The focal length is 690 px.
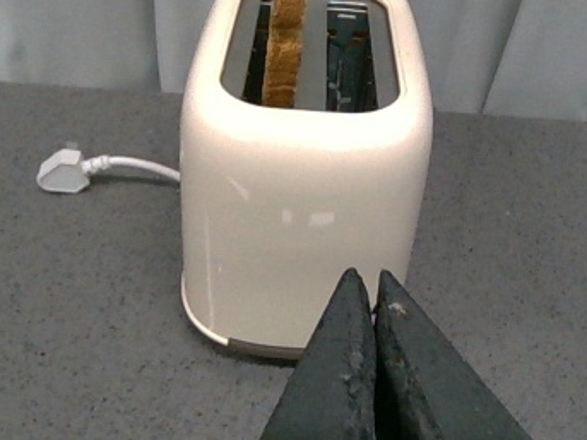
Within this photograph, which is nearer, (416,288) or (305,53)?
(305,53)

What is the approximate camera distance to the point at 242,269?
35.3 cm

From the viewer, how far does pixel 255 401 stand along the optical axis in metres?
0.38

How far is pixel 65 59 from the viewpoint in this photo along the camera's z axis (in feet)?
2.04

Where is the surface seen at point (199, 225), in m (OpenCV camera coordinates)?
(-0.048, 0.002, 0.349)

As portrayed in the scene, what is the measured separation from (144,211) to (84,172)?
2.12 inches

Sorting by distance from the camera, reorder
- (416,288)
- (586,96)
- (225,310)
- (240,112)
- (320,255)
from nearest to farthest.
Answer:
(240,112), (320,255), (225,310), (416,288), (586,96)

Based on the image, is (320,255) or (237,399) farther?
(237,399)

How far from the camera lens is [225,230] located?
341mm

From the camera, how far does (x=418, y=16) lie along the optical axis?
0.56 metres

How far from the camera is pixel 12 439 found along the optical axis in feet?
1.17

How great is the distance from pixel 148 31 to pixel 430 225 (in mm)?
302

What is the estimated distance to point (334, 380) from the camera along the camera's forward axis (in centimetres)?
7.6

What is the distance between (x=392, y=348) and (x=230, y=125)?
0.779 feet

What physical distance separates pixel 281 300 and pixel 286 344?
0.110 feet

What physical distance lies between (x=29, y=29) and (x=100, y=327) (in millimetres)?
325

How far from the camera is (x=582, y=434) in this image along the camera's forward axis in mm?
380

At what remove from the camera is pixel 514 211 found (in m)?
0.53

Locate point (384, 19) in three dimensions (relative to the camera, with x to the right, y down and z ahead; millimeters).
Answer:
(53, -118, 395)

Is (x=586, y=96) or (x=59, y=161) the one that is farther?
(x=586, y=96)

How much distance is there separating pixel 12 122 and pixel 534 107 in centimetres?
46.4

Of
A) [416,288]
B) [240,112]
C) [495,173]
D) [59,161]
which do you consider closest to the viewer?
[240,112]

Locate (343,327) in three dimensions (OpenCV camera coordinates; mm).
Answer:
(6, 13, 85)
